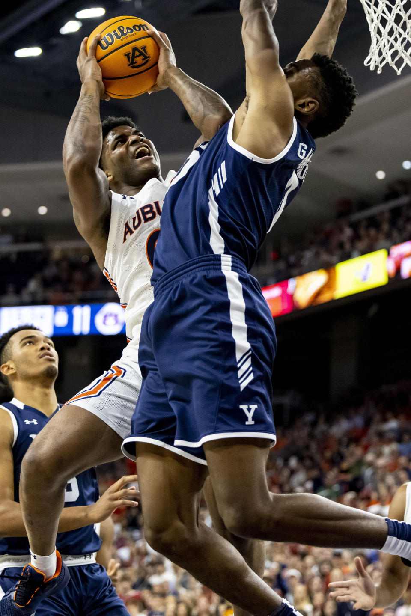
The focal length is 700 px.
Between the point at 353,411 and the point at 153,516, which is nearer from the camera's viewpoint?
the point at 153,516

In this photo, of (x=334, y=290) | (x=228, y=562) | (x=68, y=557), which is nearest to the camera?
(x=228, y=562)

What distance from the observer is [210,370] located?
8.09ft

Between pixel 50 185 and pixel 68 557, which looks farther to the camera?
pixel 50 185

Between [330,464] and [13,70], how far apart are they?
12599mm

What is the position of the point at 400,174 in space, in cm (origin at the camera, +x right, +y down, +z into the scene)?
(496, -339, 1794)

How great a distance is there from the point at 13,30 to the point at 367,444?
1216 centimetres

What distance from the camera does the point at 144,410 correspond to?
2.74 metres

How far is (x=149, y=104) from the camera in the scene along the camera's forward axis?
733 inches

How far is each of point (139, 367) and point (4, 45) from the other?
54.0 feet

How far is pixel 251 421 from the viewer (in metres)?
2.42

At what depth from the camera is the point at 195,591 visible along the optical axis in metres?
8.22

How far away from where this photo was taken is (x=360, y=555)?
27.1 feet

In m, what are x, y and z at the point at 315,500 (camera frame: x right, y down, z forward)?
(0.39, 0.68, 2.48)

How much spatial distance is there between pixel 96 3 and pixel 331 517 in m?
15.5

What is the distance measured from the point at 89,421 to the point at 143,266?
817 mm

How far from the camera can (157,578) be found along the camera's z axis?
8.93 metres

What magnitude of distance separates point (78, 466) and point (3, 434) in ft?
2.73

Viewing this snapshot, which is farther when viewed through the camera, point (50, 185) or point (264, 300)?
point (50, 185)

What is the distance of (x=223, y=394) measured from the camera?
2432 millimetres

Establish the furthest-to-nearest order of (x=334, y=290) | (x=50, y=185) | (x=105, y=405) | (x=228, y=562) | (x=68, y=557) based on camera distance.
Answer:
(x=50, y=185) > (x=334, y=290) > (x=68, y=557) > (x=105, y=405) > (x=228, y=562)

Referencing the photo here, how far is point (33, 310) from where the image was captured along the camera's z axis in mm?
18359

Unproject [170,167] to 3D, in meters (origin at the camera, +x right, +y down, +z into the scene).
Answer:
(-0.92, -3.71, 18.55)
